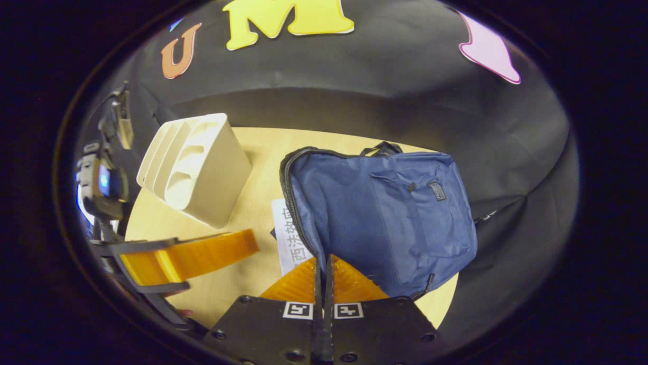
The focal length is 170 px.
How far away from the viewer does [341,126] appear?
525 mm

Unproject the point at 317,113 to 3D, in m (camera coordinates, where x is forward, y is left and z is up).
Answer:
(0.485, 0.020, 0.237)

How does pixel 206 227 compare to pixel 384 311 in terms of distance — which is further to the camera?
pixel 206 227

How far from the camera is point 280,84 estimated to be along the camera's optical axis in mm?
404

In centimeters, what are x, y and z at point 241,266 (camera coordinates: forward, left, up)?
(32.6, 19.3, -21.7)

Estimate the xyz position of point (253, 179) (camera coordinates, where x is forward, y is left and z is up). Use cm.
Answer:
(46.4, 19.9, 1.3)

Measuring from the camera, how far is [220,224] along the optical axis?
1.181 ft

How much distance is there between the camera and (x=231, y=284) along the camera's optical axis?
0.299 meters

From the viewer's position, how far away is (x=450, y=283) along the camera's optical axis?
0.840 ft

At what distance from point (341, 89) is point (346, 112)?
0.288 feet

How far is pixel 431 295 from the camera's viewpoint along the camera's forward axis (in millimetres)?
249

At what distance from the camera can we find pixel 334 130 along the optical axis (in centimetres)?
54.7

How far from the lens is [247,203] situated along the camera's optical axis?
0.420 m

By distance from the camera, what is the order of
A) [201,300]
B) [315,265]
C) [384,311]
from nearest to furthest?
1. [384,311]
2. [315,265]
3. [201,300]

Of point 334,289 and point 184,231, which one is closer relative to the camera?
point 334,289

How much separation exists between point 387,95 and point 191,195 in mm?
493

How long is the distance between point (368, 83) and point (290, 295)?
455 millimetres

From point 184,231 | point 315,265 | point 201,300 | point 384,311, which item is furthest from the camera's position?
point 184,231

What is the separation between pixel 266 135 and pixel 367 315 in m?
0.623

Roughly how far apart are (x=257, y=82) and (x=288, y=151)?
271mm

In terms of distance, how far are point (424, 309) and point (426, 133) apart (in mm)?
531

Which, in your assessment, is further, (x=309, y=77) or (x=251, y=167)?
(x=251, y=167)

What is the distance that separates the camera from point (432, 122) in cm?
39.2
